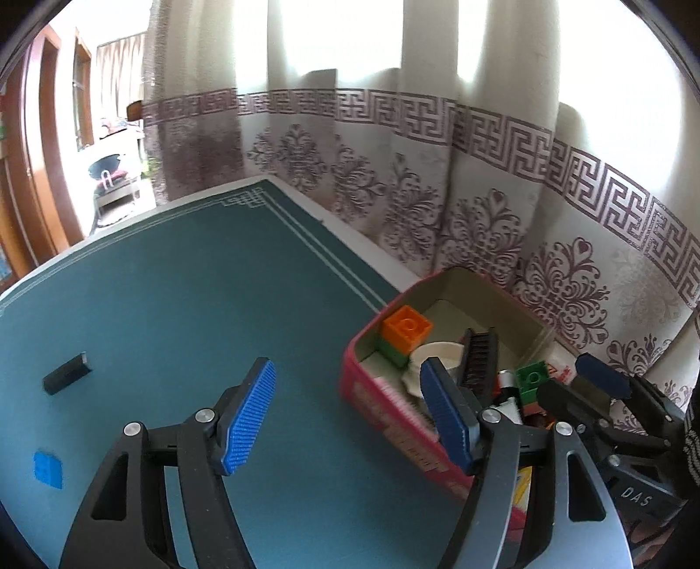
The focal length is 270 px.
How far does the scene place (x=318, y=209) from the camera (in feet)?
1.47

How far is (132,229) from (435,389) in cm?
52.3

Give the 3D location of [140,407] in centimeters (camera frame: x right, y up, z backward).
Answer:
(-18.6, -10.4, -17.5)

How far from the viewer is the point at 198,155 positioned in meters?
0.44

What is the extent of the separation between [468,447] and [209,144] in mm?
599

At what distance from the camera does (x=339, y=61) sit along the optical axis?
0.842 feet

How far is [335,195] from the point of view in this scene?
0.41 m

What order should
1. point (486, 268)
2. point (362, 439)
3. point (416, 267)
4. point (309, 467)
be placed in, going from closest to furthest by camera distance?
point (309, 467) → point (362, 439) → point (486, 268) → point (416, 267)

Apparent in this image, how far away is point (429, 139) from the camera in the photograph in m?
0.22

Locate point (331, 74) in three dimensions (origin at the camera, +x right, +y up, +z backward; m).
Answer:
(-0.022, 0.337, -0.314)

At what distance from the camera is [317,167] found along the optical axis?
1.455 feet

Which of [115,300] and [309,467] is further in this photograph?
[115,300]

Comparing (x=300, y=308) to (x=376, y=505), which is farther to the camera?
(x=300, y=308)

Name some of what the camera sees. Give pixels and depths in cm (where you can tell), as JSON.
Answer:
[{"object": "small black block", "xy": [66, 377]}, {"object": "teal desk mat", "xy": [197, 285], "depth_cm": 29.1}, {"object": "orange brick", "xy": [405, 326], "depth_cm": 23.0}, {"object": "patterned curtain", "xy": [481, 197], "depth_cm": 22.0}, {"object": "pink-walled box", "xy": [385, 416], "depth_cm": 17.2}, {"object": "black comb", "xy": [479, 359], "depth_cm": 17.5}]

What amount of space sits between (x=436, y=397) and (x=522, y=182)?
0.640 feet

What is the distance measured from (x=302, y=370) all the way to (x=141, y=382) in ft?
0.53

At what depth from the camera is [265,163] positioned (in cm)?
53.8

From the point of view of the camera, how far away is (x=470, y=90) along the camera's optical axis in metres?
0.18
